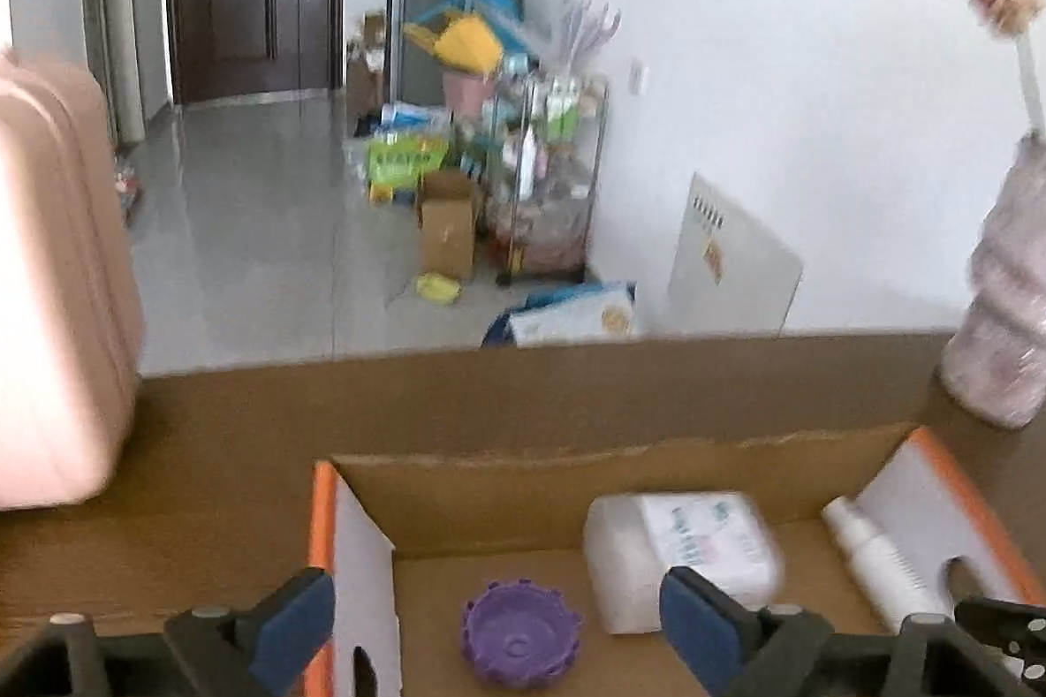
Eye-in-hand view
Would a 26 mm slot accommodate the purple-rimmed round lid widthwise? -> no
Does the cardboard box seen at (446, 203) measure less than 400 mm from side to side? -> yes
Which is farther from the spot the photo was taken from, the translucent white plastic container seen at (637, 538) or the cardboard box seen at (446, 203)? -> the cardboard box
